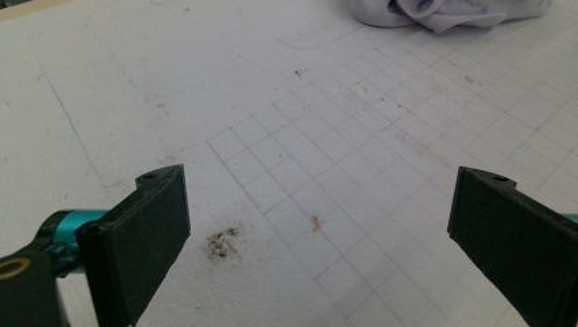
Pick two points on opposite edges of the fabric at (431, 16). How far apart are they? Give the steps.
True size ≈ 19.1 cm
Edges: (355, 16), (535, 16)
Size in pixels = 535 − 355 = 180 px
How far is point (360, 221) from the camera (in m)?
0.173
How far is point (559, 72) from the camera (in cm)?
25.7
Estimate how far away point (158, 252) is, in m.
0.077
